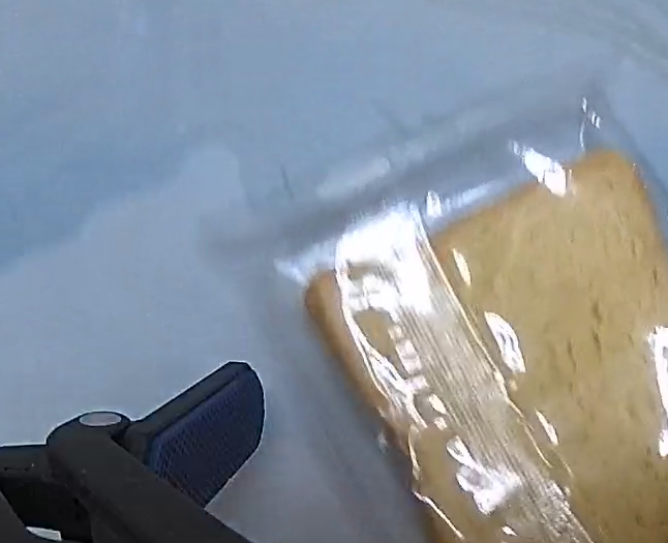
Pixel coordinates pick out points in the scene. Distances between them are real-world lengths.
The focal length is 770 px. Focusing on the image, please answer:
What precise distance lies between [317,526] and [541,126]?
0.374 ft

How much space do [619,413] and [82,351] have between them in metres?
0.125

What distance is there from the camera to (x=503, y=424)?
139 mm

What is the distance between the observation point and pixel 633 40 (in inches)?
7.76

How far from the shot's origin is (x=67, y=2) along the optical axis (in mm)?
209

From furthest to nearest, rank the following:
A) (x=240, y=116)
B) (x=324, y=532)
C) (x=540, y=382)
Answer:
(x=240, y=116), (x=324, y=532), (x=540, y=382)

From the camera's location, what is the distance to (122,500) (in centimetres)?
8.5

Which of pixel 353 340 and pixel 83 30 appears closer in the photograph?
pixel 353 340

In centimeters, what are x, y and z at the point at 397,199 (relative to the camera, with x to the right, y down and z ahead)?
(1.6, -1.8, 19.0)

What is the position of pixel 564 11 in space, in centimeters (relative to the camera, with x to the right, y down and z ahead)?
(6.3, -7.2, 20.0)

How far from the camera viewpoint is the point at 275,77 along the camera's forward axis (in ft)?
0.655

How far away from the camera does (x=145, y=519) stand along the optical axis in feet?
0.267

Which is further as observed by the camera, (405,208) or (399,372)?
(405,208)

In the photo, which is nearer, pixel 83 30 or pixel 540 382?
pixel 540 382

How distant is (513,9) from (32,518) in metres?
0.174

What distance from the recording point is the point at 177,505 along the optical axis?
84mm

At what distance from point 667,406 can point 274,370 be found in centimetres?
8.9

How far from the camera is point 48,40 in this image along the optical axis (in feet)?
0.676

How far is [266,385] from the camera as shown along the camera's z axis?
0.594 feet

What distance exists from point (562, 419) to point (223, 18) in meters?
0.138

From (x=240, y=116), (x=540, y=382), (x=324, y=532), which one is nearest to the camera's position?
(x=540, y=382)

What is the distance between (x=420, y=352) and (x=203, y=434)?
0.148 feet

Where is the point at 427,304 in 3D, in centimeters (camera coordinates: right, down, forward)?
(1.8, 0.6, 14.8)
